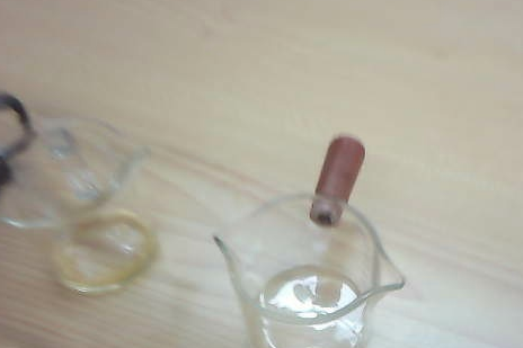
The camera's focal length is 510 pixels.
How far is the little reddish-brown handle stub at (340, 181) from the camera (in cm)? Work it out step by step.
Physical size ≈ 1.6 cm
Opposite edges: (320, 174), (352, 186)
Size in pixels = √((352 - 320)² + (186 - 174)²) = 34 px
Distance = focal length · physical size / size in pixels = 510 · 1.6 / 34 = 24.0 cm
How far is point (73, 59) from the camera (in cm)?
35.1
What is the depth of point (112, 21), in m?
0.376
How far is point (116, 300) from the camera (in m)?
0.249
